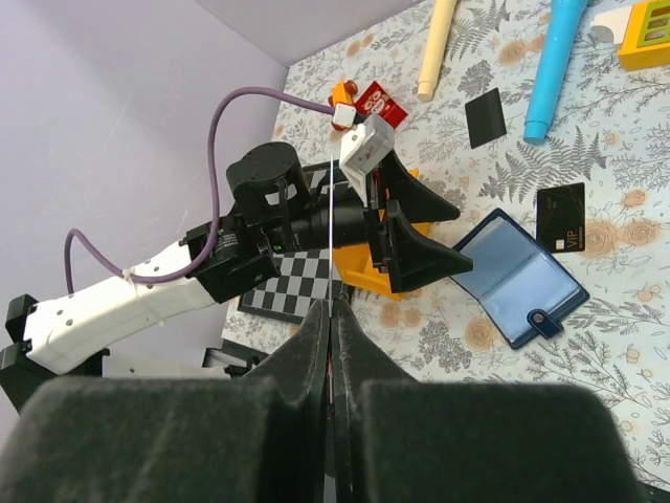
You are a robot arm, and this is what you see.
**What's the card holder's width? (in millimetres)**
102

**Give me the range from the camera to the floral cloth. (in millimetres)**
472

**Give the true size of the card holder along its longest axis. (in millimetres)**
146

